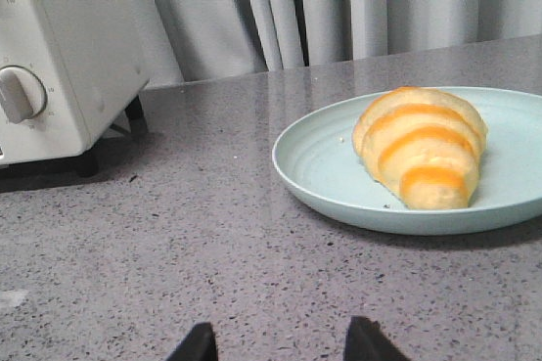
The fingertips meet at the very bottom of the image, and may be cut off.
Measured from the fingertips, the pale blue plate located at (x=309, y=161) is 243 mm away.
The hand-frame displacement from the fingertips to the golden-brown ridged bread located at (x=422, y=145) is 81 mm right, 17 mm up and 171 mm forward.
